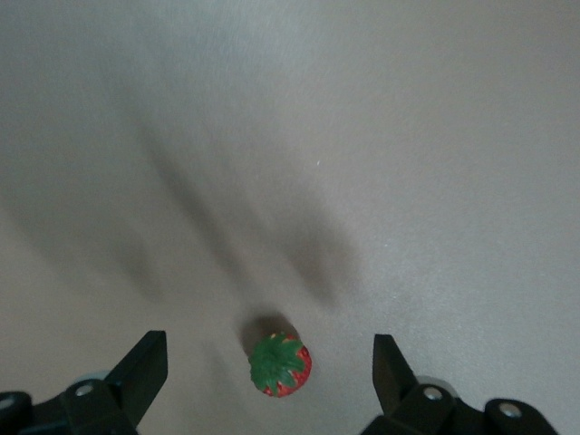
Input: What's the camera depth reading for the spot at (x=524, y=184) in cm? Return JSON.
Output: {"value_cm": 18.1}
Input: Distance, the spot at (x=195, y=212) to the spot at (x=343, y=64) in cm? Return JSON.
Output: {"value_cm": 10.5}
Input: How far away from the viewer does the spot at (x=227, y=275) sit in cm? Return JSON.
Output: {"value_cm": 18.5}
